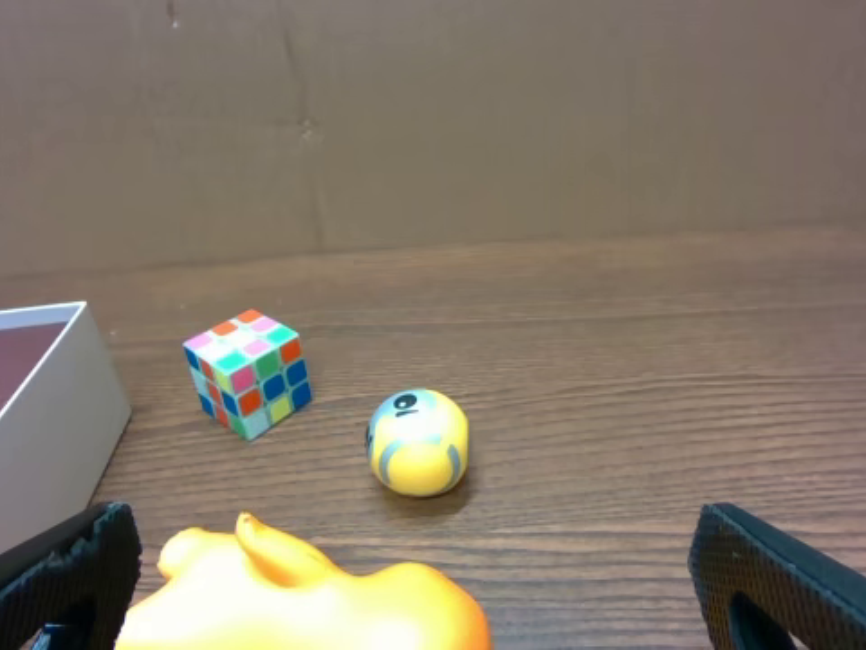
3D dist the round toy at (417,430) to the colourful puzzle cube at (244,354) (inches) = 5.1
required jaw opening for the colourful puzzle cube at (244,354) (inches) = 3.1
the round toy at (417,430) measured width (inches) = 2.1
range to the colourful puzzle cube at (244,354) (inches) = 14.5
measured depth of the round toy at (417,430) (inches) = 11.9
